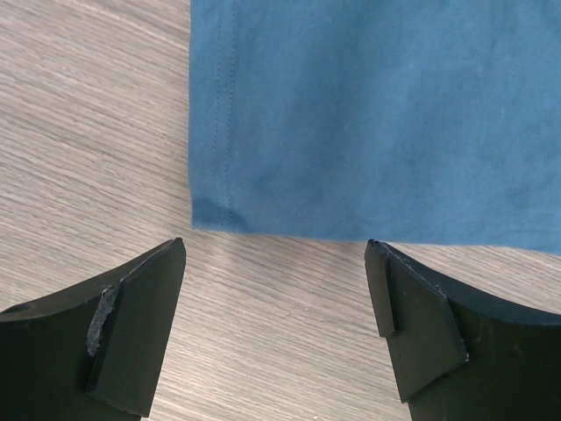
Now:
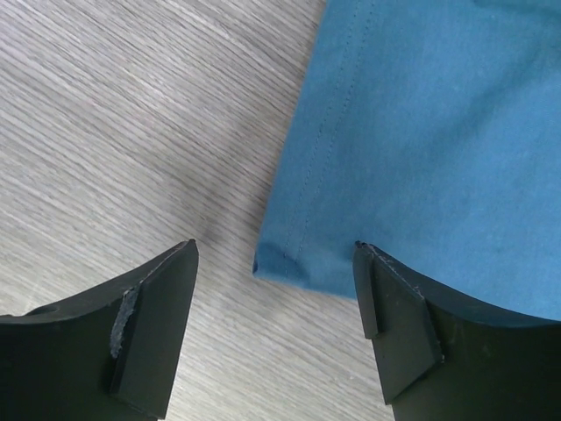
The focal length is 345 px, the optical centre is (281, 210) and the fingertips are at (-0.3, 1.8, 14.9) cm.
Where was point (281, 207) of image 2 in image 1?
[200, 161]
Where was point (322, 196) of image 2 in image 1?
[233, 145]
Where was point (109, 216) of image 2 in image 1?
[59, 199]
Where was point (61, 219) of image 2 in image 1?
[21, 210]
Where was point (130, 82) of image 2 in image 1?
[47, 77]
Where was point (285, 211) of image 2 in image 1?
[204, 164]
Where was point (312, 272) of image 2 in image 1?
[247, 217]
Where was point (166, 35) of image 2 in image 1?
[67, 28]
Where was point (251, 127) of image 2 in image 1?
[158, 94]
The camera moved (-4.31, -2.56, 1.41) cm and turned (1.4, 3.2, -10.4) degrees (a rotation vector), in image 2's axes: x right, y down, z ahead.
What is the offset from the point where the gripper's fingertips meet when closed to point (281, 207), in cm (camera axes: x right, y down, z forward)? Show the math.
Match in image 1: (200, 161)
Lens distortion: small
Corrected for the turn = (200, 161) rotated by (-1.4, -3.2, 10.4) degrees = (189, 153)
Parallax in x = 189 - 281 = -92 px
Pixels from centre = 189 - 281 = -92 px
Depth = (focal length * move right - pixels from centre * move ahead) / parallax = (345 * (-4.31) - (-92) * 1.41) / (-92) = (-1486.95 - (-129.72)) / (-92) = -1357.23 / (-92) = 14.8 cm
Right of the camera = (x - centre x) * depth / focal length = (281 - 281) * 14.8 / 345 = 0.0 cm
Down from the camera = (y - centre y) * depth / focal length = (207 - 210) * 14.8 / 345 = -0.1 cm
Offset = (right, down, depth) - fingertips = (0.0, -0.1, 14.8) - (-0.3, 1.8, 14.9) = (0.3, -1.9, -0.1) cm
Would closing now pinch that exact spot? maybe
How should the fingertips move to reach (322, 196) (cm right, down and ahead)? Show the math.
Match in image 1: (233, 145)
Lens distortion: small
Corrected for the turn = (233, 145) rotated by (-1.4, -3.2, 10.4) degrees = (225, 144)
Parallax in x = 225 - 322 = -97 px
Pixels from centre = 225 - 281 = -56 px
Depth = (focal length * move right - pixels from centre * move ahead) / parallax = (345 * (-4.31) - (-56) * 1.41) / (-97) = (-1486.95 - (-78.96)) / (-97) = -1407.99 / (-97) = 14.5 cm
Right of the camera = (x - centre x) * depth / focal length = (322 - 281) * 14.5 / 345 = 1.7 cm
Down from the camera = (y - centre y) * depth / focal length = (196 - 210) * 14.5 / 345 = -0.6 cm
Offset = (right, down, depth) - fingertips = (1.7, -0.6, 14.5) - (-0.3, 1.8, 14.9) = (2.0, -2.4, -0.4) cm
Would closing now pinch that exact spot? no
